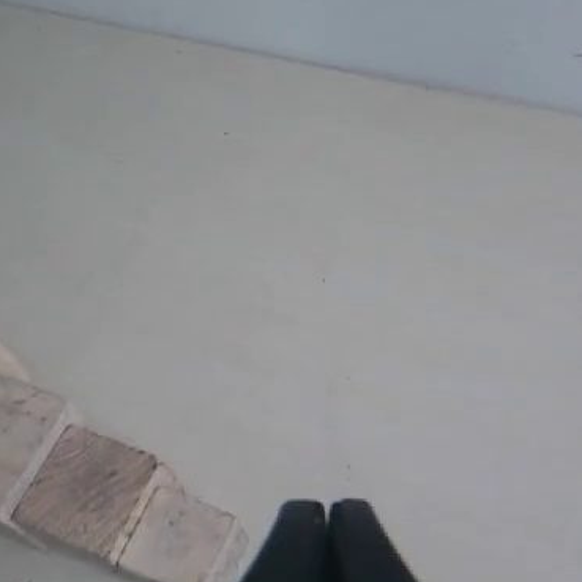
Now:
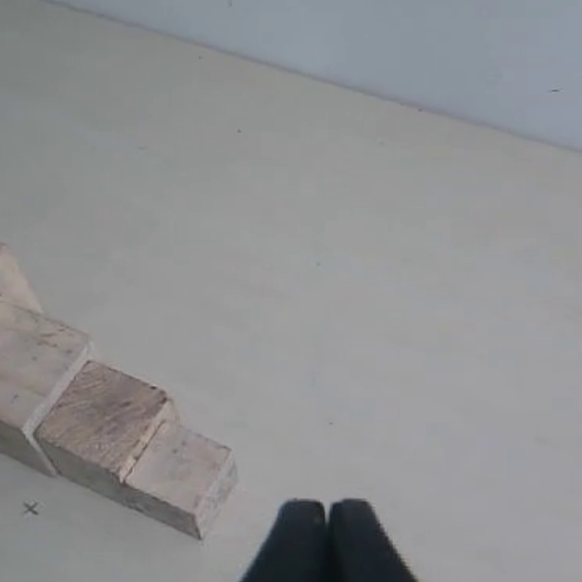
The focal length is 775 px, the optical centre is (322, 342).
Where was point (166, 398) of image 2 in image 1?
[157, 463]
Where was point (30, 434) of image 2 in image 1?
[7, 518]
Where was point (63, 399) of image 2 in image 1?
[42, 474]
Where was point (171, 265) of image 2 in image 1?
[159, 294]
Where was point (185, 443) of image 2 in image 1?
[182, 513]
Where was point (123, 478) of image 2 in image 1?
[116, 561]
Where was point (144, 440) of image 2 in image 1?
[135, 514]
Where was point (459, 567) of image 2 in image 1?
out of view
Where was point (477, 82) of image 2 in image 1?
[487, 52]
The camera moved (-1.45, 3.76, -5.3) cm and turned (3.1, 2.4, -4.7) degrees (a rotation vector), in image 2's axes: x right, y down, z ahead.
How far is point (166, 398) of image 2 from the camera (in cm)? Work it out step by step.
Same point in image 1: (157, 463)
Lens distortion: small
With the camera's turn undone = (157, 463) rotated by (-3.1, -2.4, 4.7) degrees = (110, 492)
Shift in y = 492 − 398 = 94 px
Pixels from centre = 492 − 342 = 150 px
Depth = (focal length × move down − pixels from centre × move ahead) / shift = (775 × 3.76 − 150 × (-5.3)) / 94 = (2914 − (-795)) / 94 = 3709 / 94 = 39.5 cm
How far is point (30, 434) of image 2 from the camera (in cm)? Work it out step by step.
Same point in image 1: (7, 518)
Lens distortion: small
With the camera's turn undone = (7, 518) rotated by (-3.1, -2.4, 4.7) degrees = (-52, 538)
Shift in y = 538 − 434 = 104 px
Pixels from centre = 538 − 342 = 196 px
Depth = (focal length × move down − pixels from centre × move ahead) / shift = (775 × 3.76 − 196 × (-5.3)) / 104 = (2914 − (-1038.8)) / 104 = 3952.8 / 104 = 38.0 cm
